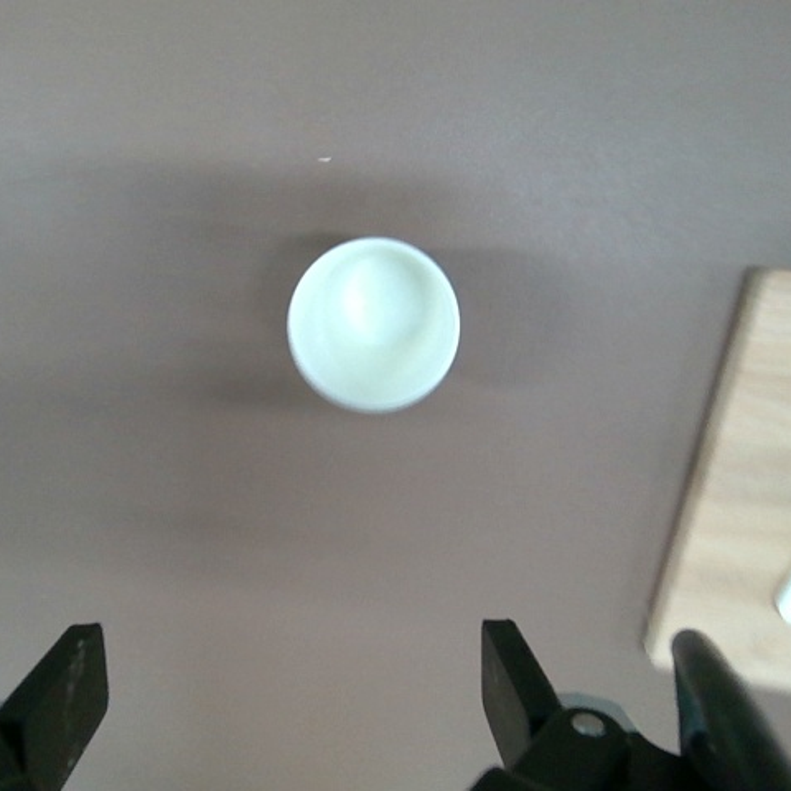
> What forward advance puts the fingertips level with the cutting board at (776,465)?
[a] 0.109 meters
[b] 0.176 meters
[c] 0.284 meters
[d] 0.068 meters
[b] 0.176 meters
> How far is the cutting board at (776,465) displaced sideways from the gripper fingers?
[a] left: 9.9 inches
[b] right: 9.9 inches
[b] right: 9.9 inches
